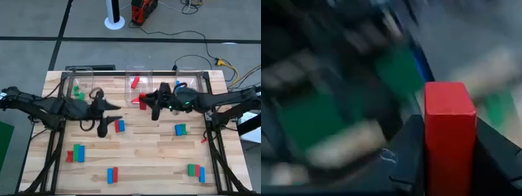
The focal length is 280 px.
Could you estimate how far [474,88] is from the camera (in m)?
0.77

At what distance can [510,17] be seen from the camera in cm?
327.8

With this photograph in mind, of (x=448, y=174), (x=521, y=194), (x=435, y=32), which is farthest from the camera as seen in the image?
(x=435, y=32)

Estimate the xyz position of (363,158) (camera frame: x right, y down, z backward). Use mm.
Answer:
(-64, 144, -685)

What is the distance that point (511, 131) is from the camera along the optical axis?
574mm

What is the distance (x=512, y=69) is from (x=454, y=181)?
0.77 meters

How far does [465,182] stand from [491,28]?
3.42m

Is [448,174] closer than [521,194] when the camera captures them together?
No

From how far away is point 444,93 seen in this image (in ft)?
0.31

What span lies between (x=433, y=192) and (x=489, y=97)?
2.146ft

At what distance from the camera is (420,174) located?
72 millimetres

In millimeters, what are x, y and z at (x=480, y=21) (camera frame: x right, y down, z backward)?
(1166, -1003, -3476)

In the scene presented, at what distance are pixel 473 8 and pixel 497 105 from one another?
12.029 ft

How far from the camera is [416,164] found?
6.8 cm

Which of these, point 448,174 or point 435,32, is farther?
point 435,32

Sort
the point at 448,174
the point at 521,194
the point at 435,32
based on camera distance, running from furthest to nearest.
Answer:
the point at 435,32
the point at 448,174
the point at 521,194

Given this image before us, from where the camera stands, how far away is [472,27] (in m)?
3.41

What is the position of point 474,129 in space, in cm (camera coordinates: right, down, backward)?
(2.4, 0.9, -7.9)

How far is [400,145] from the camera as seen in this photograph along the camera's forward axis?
7.9 cm

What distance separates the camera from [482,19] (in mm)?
3491

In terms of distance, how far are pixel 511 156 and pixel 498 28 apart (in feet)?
11.09

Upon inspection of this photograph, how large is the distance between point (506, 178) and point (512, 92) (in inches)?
26.63
